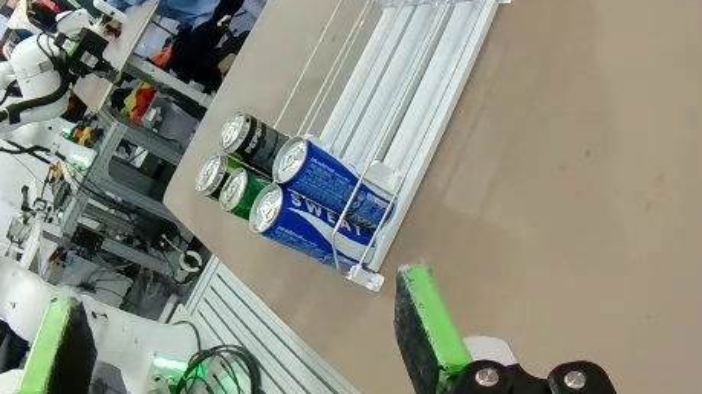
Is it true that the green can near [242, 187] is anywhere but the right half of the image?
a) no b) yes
b
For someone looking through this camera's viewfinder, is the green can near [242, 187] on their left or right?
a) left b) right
a
